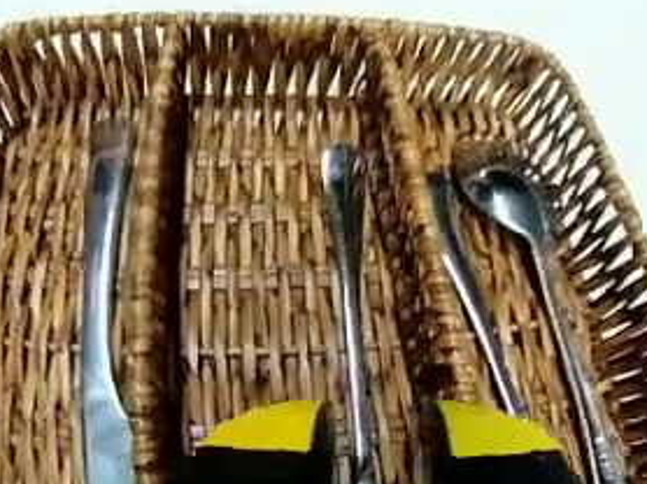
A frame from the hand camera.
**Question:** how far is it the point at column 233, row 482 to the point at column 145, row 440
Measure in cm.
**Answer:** It comes to 3.5cm.

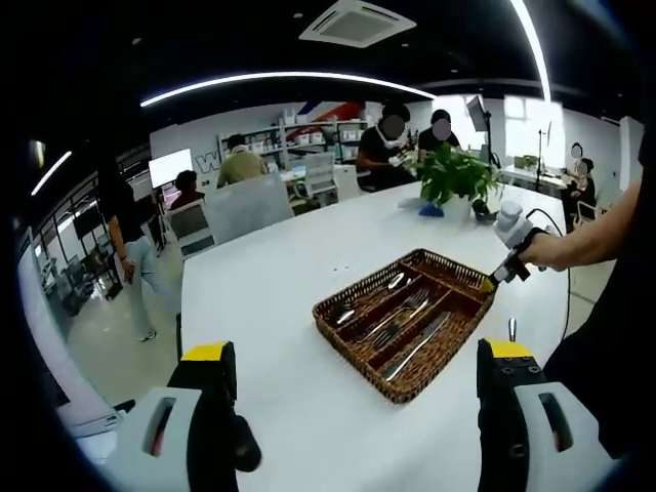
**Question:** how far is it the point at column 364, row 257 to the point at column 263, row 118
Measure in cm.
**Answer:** It comes to 511.4cm.

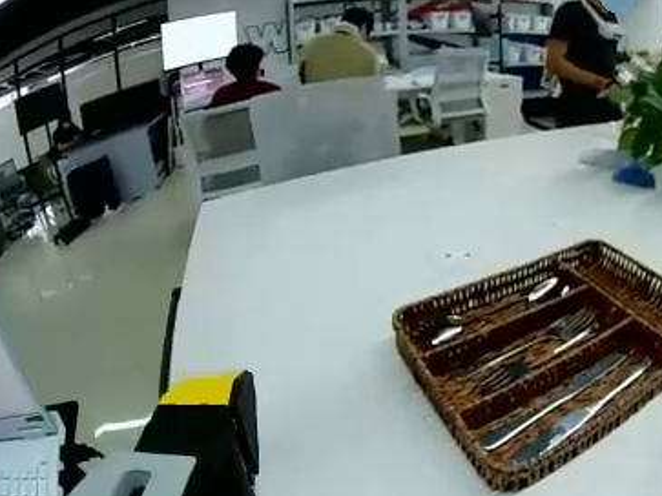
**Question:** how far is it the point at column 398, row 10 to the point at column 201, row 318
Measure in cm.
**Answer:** It comes to 512.1cm.

